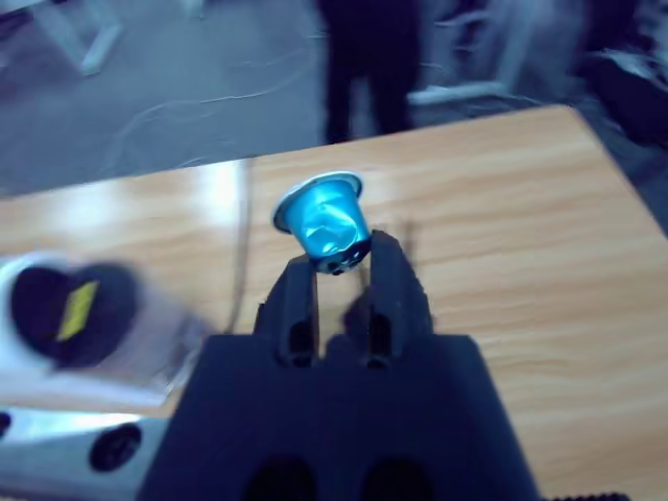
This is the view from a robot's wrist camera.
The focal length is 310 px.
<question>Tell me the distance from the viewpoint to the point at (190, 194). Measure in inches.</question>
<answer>~21.6 in</answer>
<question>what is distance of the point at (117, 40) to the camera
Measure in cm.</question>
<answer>~259.8 cm</answer>
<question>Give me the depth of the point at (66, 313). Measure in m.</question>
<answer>~0.259 m</answer>
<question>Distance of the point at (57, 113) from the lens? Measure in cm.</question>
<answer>~213.2 cm</answer>
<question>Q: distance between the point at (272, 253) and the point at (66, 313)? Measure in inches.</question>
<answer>~10.0 in</answer>
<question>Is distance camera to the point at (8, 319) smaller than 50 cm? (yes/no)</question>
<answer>yes</answer>
